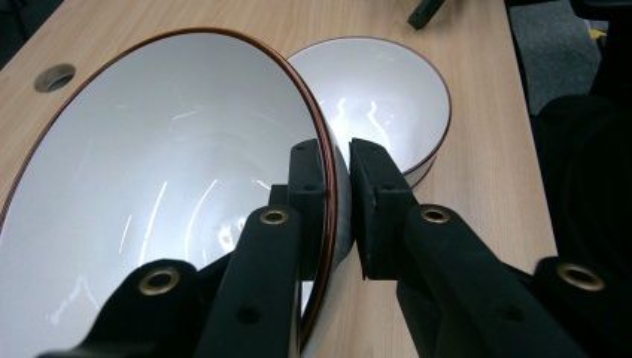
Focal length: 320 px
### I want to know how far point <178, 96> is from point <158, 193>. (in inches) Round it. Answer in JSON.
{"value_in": 2}

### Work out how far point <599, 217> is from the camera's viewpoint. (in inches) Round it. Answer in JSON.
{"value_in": 11}

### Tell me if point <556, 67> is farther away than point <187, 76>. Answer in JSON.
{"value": true}

